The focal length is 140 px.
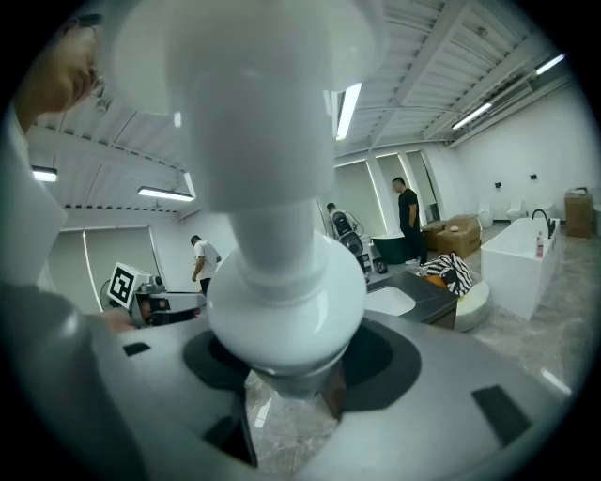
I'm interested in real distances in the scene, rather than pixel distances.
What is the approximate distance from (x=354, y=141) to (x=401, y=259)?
2.751 m

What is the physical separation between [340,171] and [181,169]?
10.745 ft

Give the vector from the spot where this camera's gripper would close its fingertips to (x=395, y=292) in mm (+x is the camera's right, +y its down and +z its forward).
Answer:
(583, 266, 622)

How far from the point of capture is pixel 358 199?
3.200 meters

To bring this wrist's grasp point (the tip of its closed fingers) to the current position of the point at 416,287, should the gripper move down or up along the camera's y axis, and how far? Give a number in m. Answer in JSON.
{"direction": "down", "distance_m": 0.228}

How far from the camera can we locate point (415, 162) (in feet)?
9.554

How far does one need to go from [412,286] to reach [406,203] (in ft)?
5.943

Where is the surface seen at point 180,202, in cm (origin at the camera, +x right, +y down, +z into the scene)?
(-300.5, -93.9, 289.8)

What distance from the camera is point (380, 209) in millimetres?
3164

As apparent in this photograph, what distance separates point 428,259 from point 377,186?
1995mm

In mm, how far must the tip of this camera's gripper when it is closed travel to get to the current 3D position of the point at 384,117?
3196

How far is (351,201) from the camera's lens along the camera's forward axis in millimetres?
3215

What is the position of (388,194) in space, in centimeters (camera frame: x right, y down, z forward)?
(211.8, -107.1, 299.4)

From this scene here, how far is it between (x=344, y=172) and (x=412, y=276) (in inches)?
120.04

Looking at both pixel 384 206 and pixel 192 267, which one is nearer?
pixel 384 206

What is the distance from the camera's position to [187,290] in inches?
124.66

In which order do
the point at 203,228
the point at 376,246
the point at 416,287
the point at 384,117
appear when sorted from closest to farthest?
the point at 416,287 < the point at 384,117 < the point at 376,246 < the point at 203,228

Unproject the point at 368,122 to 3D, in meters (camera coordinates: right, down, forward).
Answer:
(1.287, -2.196, 2.054)

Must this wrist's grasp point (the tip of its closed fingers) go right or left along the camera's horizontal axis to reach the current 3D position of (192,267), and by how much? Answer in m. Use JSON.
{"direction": "left", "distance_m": 3.122}

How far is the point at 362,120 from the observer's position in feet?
6.524

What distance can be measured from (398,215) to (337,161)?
2016mm

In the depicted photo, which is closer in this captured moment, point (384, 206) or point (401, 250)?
point (401, 250)

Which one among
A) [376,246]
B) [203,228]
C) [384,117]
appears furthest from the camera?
[203,228]

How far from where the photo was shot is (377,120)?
6.583 ft

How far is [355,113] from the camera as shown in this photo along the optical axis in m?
1.775

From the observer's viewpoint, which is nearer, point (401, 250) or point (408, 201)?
point (408, 201)

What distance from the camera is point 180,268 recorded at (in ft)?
10.410
